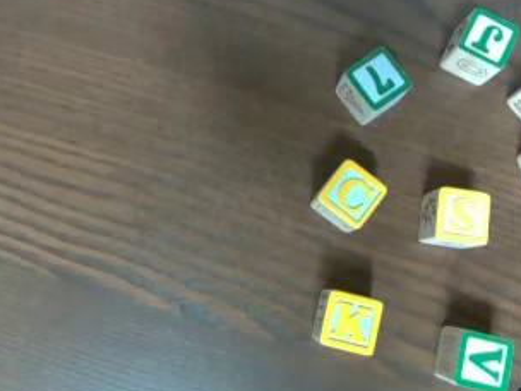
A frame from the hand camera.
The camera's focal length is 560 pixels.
Prompt: To push the yellowish cube near [348, 199] off the nearer of the photo's left and right edges, which side of it do I poke, right or left?
Response: left

Prompt: Does hugging the left side of the frame give less or more clearance from the yellowish cube near [348, 199] than hugging the right side?
Response: more

